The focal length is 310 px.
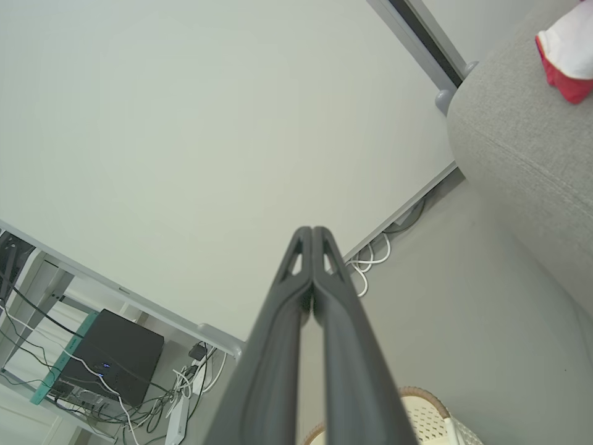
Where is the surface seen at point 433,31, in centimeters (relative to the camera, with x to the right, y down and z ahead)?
(28.3, -39.5, 59.9)

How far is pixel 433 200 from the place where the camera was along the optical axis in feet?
2.77

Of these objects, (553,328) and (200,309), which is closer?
(553,328)

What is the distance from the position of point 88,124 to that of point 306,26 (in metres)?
0.52

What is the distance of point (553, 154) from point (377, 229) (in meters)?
0.63

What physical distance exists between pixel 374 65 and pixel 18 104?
771mm

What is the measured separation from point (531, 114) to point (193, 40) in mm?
604

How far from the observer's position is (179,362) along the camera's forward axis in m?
1.76

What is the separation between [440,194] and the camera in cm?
83.8

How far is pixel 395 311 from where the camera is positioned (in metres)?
0.73

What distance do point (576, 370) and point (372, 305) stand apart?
453 mm

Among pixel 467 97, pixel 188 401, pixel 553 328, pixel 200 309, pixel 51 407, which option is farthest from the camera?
pixel 51 407

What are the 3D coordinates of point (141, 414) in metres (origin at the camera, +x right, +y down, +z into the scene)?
(-0.861, 1.062, 1.690)

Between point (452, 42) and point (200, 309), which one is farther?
point (200, 309)

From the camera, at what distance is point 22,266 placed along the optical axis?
99.2 cm

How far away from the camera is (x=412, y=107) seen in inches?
26.65

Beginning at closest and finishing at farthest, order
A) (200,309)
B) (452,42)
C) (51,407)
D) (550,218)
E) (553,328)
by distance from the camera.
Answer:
(550,218), (553,328), (452,42), (200,309), (51,407)

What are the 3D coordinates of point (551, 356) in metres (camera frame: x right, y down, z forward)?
(0.392, 0.207, 0.430)

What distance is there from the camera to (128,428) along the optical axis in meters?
1.73

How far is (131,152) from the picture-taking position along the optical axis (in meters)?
0.72

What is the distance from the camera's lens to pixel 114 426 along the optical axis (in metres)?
1.81

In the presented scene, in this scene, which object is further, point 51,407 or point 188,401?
point 51,407

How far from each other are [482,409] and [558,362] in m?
0.14
